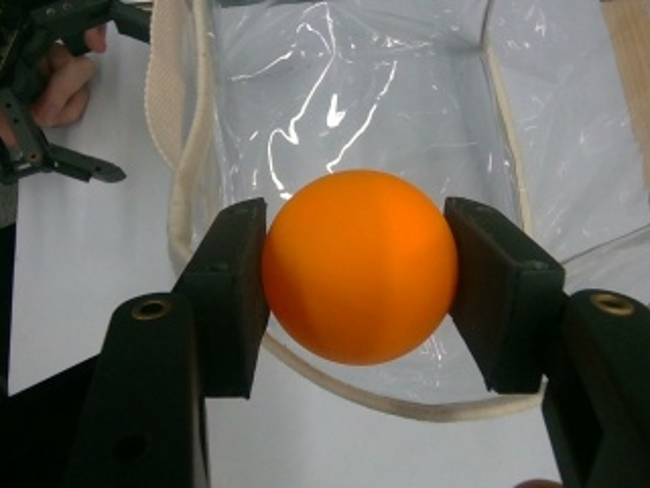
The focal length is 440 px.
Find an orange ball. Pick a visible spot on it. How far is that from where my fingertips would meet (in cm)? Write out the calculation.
Where the fingertips would meet: at (359, 269), depth: about 11.2 cm
Orange ball: at (358, 253), depth: about 8.9 cm
Forward = object depth - fingertip depth = 8.9 - 11.2 = -2.3 cm
Right of the fingertips: about -0.2 cm
Down from the fingertips: about -0.5 cm
Total distance = sqrt(forward^2 + right^2 + down^2) = sqrt((-2.3)^2 + (-0.2)^2 + (-0.5)^2) = 2.4 cm
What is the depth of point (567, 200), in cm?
34.2
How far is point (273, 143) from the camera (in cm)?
35.5
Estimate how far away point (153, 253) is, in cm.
33.7
